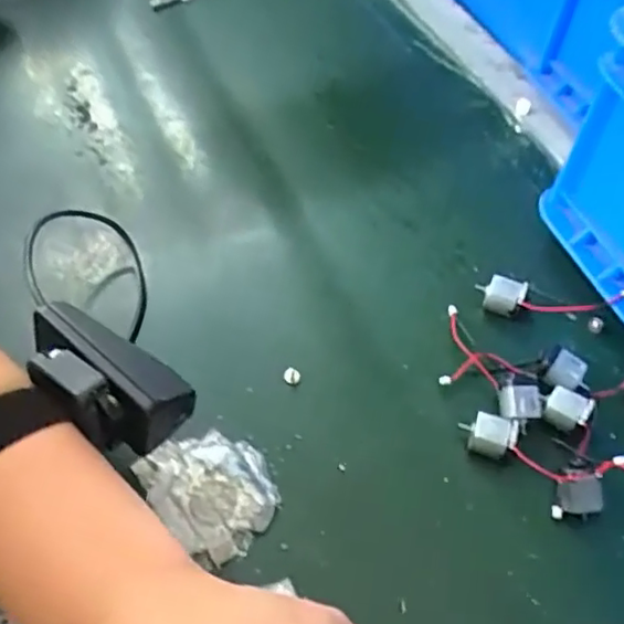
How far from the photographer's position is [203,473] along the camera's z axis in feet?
1.055

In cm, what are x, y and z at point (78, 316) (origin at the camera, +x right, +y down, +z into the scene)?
(-10.0, 0.2, 30.2)

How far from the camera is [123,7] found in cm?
58.5

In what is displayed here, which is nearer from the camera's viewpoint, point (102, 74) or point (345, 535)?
point (345, 535)

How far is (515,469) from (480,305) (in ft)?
0.327

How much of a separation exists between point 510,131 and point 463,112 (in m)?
0.053

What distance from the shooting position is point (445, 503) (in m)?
0.314

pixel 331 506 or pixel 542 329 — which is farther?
pixel 542 329

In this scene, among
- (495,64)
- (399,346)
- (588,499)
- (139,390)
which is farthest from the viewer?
(495,64)

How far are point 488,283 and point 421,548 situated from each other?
151mm

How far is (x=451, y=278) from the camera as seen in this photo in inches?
15.54

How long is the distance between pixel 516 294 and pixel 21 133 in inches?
12.83

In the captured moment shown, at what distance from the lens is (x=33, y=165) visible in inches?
17.03

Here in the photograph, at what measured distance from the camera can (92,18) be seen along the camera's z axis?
607mm

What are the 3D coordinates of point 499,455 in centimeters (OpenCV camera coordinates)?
(8.9, 6.8, 32.2)

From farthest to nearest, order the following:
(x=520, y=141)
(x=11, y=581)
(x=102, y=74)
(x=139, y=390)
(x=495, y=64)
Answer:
(x=102, y=74) > (x=495, y=64) > (x=520, y=141) > (x=139, y=390) > (x=11, y=581)

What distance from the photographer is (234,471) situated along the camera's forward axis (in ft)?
1.054

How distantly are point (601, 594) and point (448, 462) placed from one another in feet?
0.283

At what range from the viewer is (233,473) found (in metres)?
0.321

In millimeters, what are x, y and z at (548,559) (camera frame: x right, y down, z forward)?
(106, 111, 302)

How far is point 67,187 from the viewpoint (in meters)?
0.420

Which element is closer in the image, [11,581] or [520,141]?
[11,581]
